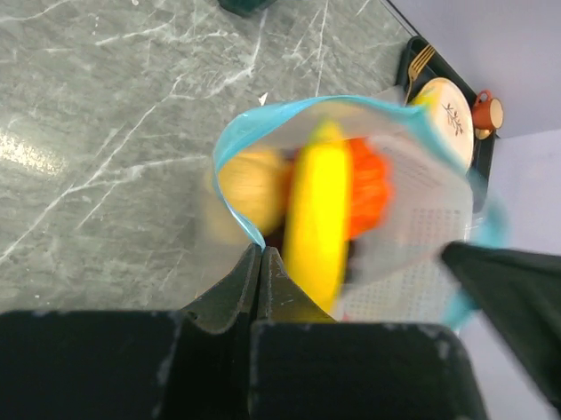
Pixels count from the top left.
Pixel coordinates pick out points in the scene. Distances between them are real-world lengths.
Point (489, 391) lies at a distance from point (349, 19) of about 75.6 cm.
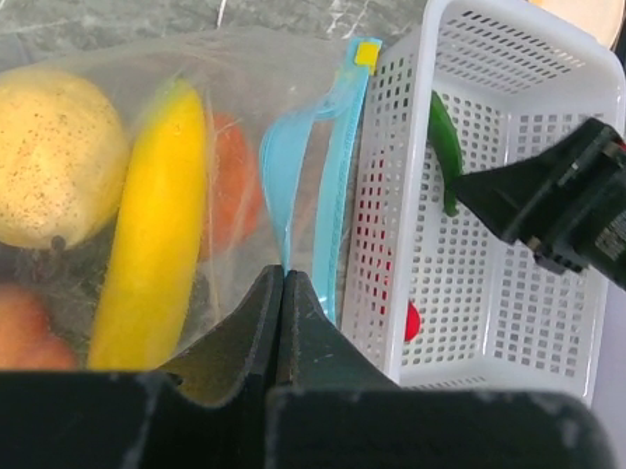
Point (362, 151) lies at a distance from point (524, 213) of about 14.1 cm.
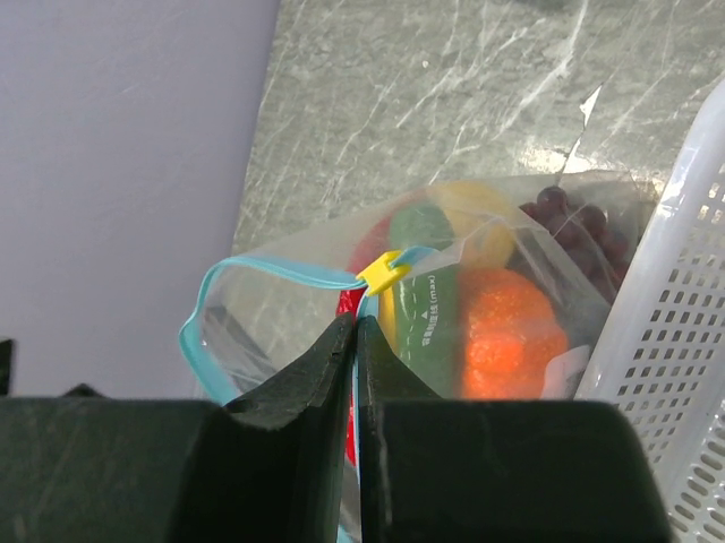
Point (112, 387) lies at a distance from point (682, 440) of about 79.9 cm.
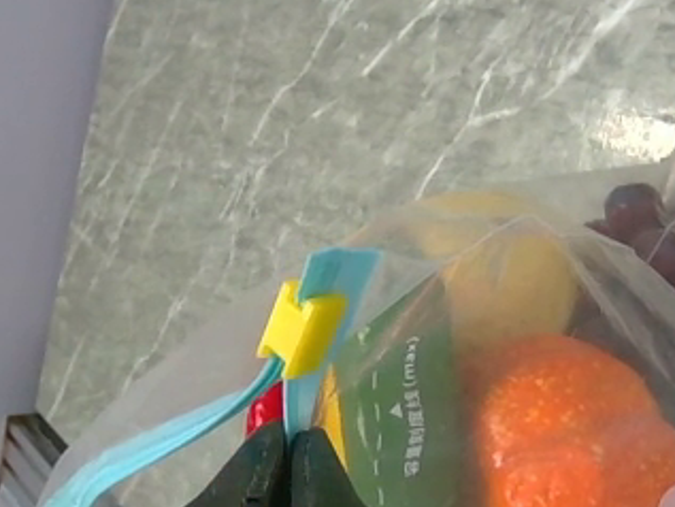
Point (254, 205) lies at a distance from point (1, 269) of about 31.3 cm.
